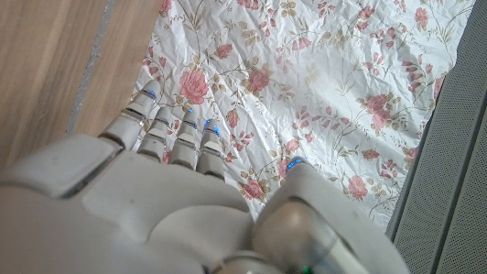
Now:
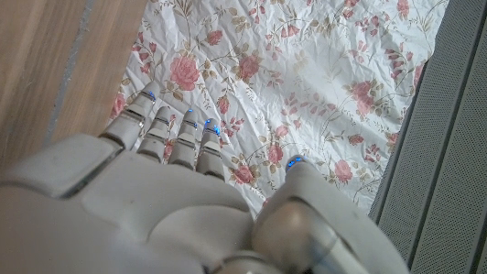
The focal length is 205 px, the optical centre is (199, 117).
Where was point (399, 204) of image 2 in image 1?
[417, 219]
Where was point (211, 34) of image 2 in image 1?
[221, 48]
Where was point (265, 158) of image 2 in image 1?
[276, 173]
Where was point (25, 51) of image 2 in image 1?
[38, 87]
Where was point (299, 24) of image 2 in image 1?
[311, 36]
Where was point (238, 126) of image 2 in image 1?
[248, 139]
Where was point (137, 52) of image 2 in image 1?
[147, 66]
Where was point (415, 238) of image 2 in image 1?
[435, 256]
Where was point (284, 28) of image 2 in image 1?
[295, 41]
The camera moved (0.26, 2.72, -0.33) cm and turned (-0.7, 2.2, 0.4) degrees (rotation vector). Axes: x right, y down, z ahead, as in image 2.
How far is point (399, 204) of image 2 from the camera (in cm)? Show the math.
In image 1: (417, 219)
Lens distortion: small, but non-square pixels can throw off triangulation
Depth ≈ 105.8 cm
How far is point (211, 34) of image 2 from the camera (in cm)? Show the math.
In image 1: (221, 48)
Lens distortion: small, but non-square pixels can throw off triangulation
Depth ≈ 54.0 cm
